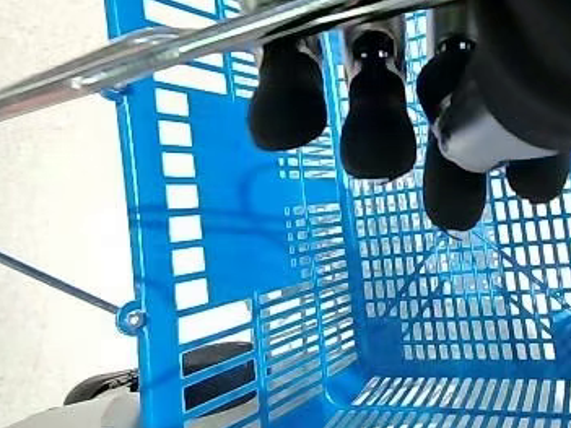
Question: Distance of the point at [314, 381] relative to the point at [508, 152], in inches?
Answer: About 13.1 inches.

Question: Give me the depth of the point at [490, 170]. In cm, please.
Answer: Estimated at 11.1 centimetres.

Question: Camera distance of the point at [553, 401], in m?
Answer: Roughly 0.333 metres.

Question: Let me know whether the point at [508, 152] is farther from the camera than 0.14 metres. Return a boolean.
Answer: false

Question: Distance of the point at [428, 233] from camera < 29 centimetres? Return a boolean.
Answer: false

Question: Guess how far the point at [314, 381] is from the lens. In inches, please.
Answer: Depth: 15.6 inches.

